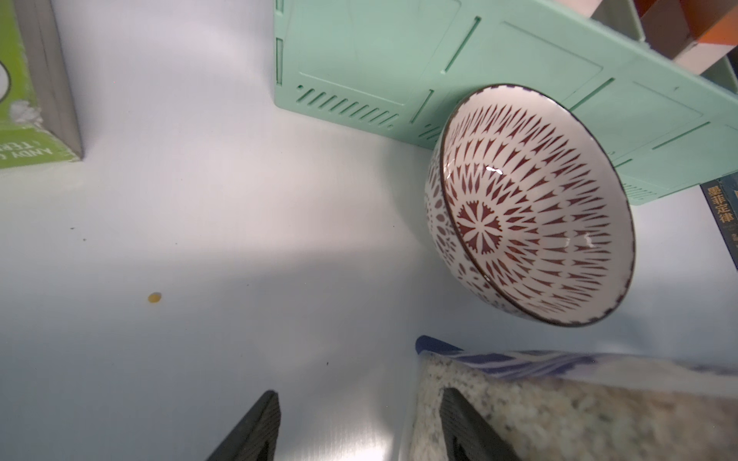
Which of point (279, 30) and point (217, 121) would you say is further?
point (217, 121)

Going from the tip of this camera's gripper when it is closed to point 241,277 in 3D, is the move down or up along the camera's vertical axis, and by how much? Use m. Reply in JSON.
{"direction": "up", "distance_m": 0.036}

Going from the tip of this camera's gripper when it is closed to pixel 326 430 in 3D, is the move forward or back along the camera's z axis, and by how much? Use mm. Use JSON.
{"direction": "forward", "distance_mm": 26}

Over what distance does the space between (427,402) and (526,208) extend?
12.5cm

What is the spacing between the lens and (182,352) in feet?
0.37

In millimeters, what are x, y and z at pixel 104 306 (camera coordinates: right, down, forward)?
(-107, 23, 108)

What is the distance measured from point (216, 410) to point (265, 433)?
4.9 centimetres

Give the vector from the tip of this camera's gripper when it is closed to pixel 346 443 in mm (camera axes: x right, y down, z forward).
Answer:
(-7, 37, 28)

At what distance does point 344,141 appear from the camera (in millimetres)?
160

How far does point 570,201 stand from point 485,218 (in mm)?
46

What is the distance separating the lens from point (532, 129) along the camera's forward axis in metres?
0.15

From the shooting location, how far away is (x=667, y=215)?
0.808 feet

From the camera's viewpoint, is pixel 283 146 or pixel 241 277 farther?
pixel 283 146

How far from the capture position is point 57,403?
9.7cm

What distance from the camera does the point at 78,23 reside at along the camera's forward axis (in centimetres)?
13.1

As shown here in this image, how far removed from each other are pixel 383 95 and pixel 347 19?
39 millimetres

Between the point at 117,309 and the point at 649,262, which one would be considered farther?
the point at 649,262

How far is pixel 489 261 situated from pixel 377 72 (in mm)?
119

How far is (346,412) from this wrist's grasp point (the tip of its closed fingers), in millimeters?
40

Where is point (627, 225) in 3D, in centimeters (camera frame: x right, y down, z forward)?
(13.9, -1.1, 13.4)

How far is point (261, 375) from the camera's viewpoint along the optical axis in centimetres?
11.9

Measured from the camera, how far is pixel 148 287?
11.4cm

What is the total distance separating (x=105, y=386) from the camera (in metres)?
0.10

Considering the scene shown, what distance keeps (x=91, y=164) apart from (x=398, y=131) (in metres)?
0.16

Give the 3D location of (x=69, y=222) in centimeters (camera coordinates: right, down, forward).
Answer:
(-12.5, -1.0, 11.1)

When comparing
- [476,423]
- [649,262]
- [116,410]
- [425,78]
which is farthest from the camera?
[649,262]

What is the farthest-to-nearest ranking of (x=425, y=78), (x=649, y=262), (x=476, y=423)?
(x=649, y=262)
(x=425, y=78)
(x=476, y=423)
